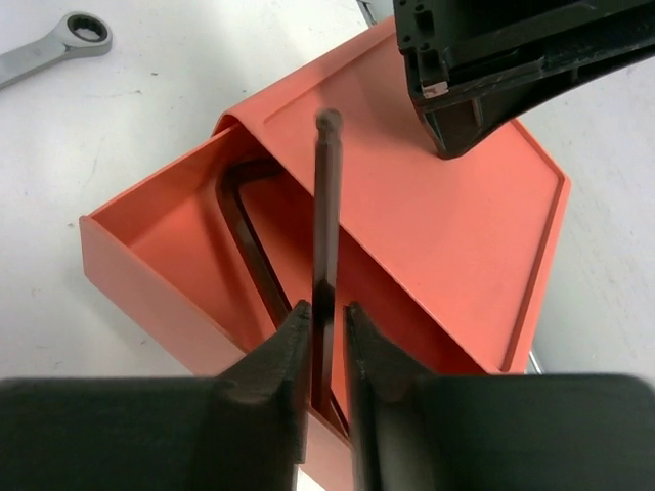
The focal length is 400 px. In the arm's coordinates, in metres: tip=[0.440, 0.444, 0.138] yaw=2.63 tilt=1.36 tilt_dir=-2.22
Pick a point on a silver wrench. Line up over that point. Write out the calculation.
Silver wrench: at (80, 36)
Going straight down, the gripper lands at: (208, 374)
Error right in the image ≈ -0.129 m
Error up in the image ≈ 0.230 m
Image right, in the arm's axes = (cos(yaw), sin(yaw)) = (cos(2.63), sin(2.63)) = (-0.872, 0.490)
Image up, in the arm's axes = (-sin(yaw), cos(yaw)) = (-0.490, -0.872)
Move = error right * image right + error up * image up = -0.129 * (-0.872, 0.490) + 0.230 * (-0.490, -0.872) = (0.000, -0.264) m
Target = tip + move = (0.440, 0.444) + (0.000, -0.264) = (0.440, 0.180) m
Length of the move = sqrt(0.000^2 + (-0.264)^2) = 0.264 m
Lined up to begin with (within 0.02 m)? 0.264 >= 0.02, so no
